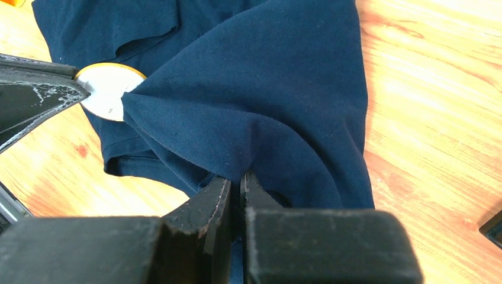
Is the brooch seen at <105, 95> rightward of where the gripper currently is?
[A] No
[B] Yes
A
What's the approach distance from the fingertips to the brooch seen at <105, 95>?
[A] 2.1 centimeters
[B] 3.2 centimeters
B
